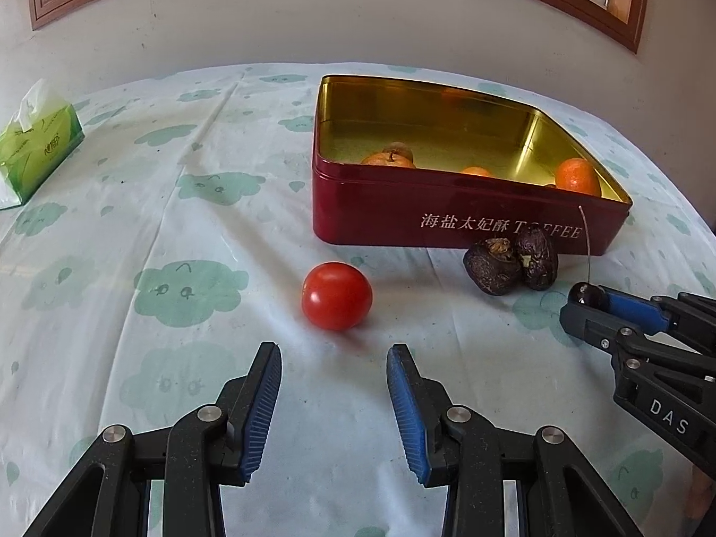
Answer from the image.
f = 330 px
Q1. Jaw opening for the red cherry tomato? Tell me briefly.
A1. The red cherry tomato measures 30 mm across.

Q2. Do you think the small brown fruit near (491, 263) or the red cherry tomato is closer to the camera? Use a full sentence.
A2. Weighing the small brown fruit near (491, 263) against the red cherry tomato for camera distance, the nearer is the red cherry tomato.

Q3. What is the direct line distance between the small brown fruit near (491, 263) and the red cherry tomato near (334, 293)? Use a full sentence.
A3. The small brown fruit near (491, 263) and the red cherry tomato near (334, 293) sit about 86 mm from each other.

